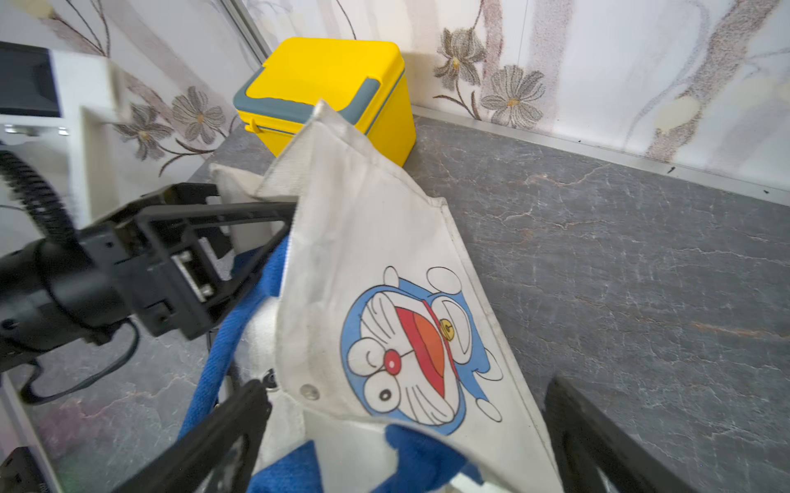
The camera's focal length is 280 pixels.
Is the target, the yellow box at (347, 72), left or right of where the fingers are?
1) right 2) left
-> 2
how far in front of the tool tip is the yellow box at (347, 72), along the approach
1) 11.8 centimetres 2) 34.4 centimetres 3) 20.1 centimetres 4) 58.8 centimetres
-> 2
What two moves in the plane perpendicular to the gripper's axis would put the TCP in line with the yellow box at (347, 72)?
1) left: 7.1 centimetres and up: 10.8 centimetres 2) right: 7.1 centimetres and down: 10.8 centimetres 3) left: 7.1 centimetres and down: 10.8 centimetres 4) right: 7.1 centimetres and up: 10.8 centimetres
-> 1
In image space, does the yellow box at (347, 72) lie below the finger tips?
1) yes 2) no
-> 2
